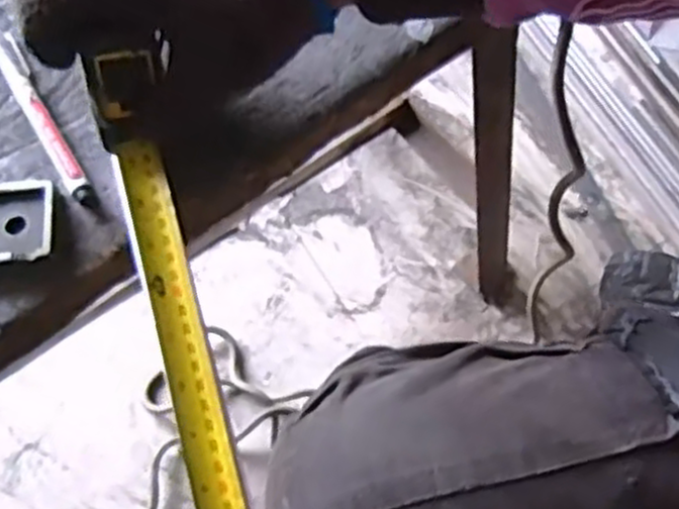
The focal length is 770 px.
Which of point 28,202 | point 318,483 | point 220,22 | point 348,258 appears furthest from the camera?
point 348,258

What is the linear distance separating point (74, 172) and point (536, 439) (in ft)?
0.92

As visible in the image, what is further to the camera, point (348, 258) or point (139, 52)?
point (348, 258)

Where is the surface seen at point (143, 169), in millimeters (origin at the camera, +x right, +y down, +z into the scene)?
(-104, -45, 425)

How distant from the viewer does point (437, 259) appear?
32.83 inches

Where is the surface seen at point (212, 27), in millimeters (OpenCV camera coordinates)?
(-58, -105, 369)

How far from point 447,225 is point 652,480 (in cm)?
56.4

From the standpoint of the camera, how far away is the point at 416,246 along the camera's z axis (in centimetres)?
84.3

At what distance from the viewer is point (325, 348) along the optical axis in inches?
31.59

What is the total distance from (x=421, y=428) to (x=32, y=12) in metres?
0.25

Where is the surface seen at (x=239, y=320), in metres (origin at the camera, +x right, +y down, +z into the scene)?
(-0.104, 0.071, 0.822)

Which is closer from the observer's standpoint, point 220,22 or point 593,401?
point 593,401

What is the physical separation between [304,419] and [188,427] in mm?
66

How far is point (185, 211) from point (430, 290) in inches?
17.22

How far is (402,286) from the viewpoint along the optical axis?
0.83 m

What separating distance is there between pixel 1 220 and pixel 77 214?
0.121 feet

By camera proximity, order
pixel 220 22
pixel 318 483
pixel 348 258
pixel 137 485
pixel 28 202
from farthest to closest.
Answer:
pixel 348 258
pixel 137 485
pixel 28 202
pixel 220 22
pixel 318 483

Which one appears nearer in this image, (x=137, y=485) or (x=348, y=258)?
(x=137, y=485)

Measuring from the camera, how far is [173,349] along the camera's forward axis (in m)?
0.38

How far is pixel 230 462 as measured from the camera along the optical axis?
1.191ft

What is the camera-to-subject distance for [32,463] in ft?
2.55

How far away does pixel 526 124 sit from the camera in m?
0.88

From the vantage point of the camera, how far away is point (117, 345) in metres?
0.80
